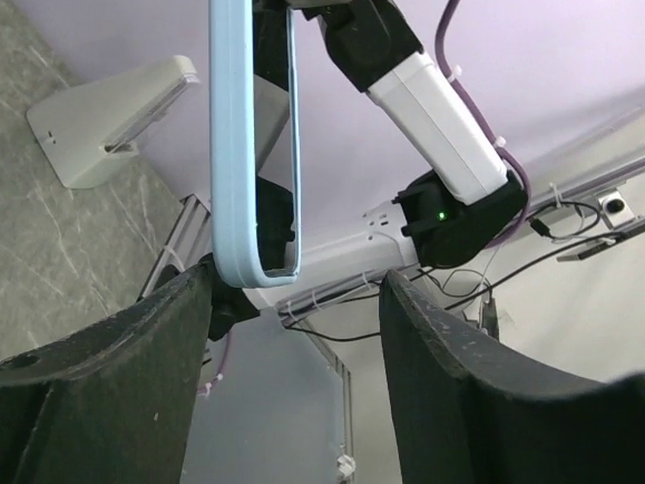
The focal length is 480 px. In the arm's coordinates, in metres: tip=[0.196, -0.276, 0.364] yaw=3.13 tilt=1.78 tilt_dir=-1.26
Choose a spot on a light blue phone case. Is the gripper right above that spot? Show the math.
Light blue phone case: at (242, 272)
Spot straight below the gripper: (283, 282)
Offset right in the picture ≈ -0.017 m
Offset up in the picture ≈ -0.013 m, after correcting for the viewing angle (in raw pixels, the point is above the landing spot)
Picture right, in the arm's axes = (cos(yaw), sin(yaw)) = (cos(3.13), sin(3.13)) = (-1.000, 0.012)
Picture up, in the arm's axes = (-sin(yaw), cos(yaw)) = (-0.012, -1.000)
Move = offset right × picture right + offset up × picture up = -0.017 × (-1.000, 0.012) + (-0.013) × (-0.012, -1.000) = (0.017, 0.013) m
New position = tip + move = (0.196, -0.276) + (0.017, 0.013) = (0.213, -0.263) m
Length of the move = √(0.017² + 0.013²) = 0.021 m
Lined up (within 0.02 m)? 0.021 ≥ 0.02, so no
